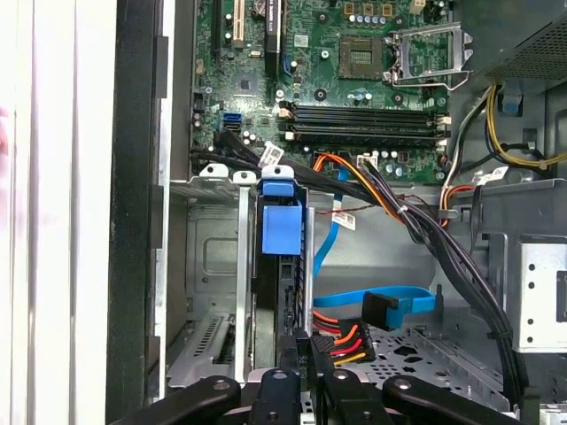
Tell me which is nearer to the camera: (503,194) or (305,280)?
(305,280)

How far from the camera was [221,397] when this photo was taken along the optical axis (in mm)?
100

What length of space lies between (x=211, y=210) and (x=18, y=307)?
212 mm

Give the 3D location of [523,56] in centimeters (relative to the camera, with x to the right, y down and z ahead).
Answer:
(19.0, -12.7, 27.3)

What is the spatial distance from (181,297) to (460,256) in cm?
22.9

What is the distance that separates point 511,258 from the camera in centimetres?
24.8

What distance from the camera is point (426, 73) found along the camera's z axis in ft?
1.074

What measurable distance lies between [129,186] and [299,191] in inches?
3.50

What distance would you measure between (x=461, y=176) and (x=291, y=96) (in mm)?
187

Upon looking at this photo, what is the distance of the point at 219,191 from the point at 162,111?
0.274 feet

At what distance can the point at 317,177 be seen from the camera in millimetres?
270

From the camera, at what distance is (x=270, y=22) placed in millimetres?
264

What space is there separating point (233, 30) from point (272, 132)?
10.1 centimetres

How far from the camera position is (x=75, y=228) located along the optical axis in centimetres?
34.4

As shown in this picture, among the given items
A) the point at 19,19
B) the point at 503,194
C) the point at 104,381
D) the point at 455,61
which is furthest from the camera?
the point at 19,19

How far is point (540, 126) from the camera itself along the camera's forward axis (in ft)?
1.167

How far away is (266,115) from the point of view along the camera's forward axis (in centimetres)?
33.2

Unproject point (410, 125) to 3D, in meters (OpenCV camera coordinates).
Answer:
(0.121, -0.087, 0.330)

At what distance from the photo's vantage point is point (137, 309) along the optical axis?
0.171m

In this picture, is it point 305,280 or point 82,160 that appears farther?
point 82,160

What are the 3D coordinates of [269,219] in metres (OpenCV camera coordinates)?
(-0.007, 0.001, 0.191)

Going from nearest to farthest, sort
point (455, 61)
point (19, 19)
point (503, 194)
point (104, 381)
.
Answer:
1. point (104, 381)
2. point (503, 194)
3. point (455, 61)
4. point (19, 19)

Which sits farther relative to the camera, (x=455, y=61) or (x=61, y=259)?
(x=61, y=259)
